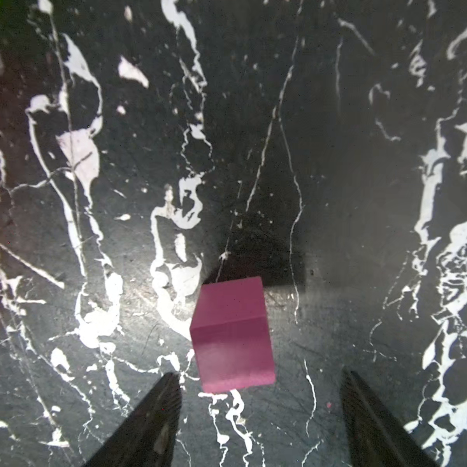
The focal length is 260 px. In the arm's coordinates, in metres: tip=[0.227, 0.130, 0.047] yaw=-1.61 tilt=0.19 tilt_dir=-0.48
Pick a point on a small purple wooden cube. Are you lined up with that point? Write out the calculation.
Small purple wooden cube: at (230, 336)
Spot straight below the gripper: (276, 373)
Error right in the picture ≈ -0.018 m
Error up in the picture ≈ 0.015 m
Picture right, in the arm's axes = (cos(yaw), sin(yaw)) = (cos(-1.61), sin(-1.61)) = (-0.039, -0.999)
Picture up, in the arm's axes = (-sin(yaw), cos(yaw)) = (0.999, -0.039)
Move = error right · picture right + error up · picture up = -0.018 · (-0.039, -0.999) + 0.015 · (0.999, -0.039) = (0.016, 0.017) m
Target = tip + move = (0.227, 0.130) + (0.016, 0.017) = (0.243, 0.147) m
Distance to move = √(0.016² + 0.017²) = 0.023 m
Lined up (within 0.02 m)? 0.023 ≥ 0.02, so no
